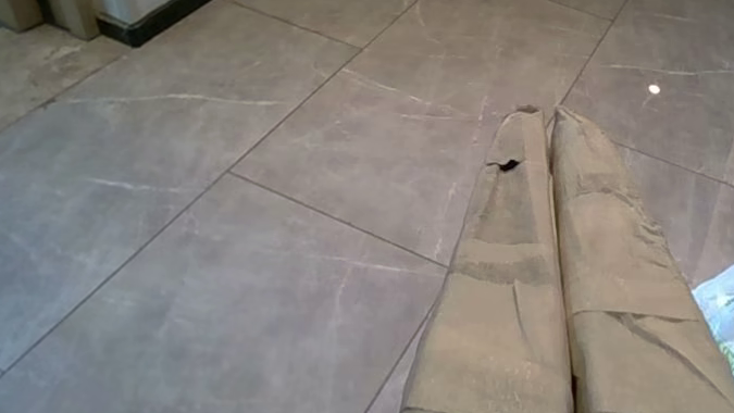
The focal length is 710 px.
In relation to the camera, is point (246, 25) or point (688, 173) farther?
point (246, 25)

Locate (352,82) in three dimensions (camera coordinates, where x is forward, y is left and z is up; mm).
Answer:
(1333, 23, 232)

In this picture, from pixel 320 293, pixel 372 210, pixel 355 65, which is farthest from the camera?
pixel 355 65

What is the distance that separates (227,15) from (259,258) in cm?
64.6

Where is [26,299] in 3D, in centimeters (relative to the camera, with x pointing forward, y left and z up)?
(100.2, 43.3, -11.8)

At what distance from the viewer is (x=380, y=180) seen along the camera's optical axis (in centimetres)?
115.3

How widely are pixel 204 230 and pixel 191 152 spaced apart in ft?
0.573

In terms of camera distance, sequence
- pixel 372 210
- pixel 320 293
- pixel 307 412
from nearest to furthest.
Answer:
pixel 307 412
pixel 320 293
pixel 372 210

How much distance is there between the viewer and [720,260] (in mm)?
1028

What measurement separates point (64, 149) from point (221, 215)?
11.68 inches

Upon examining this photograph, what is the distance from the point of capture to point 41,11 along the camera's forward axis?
1.419m

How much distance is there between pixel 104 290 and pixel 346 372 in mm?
345

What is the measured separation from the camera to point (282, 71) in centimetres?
135.6

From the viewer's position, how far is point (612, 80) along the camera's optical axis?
134.9 centimetres

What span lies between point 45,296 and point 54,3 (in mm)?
635

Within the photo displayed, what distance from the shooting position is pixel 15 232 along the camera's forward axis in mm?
1082

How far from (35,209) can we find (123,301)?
23.2cm

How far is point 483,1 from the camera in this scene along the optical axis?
5.056 ft

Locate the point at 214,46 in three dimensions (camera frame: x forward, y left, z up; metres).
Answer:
(1.405, 0.286, 0.309)

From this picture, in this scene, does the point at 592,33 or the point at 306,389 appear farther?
the point at 592,33

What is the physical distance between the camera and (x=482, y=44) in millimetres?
1427

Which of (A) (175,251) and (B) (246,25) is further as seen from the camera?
(B) (246,25)

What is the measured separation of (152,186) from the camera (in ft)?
3.757
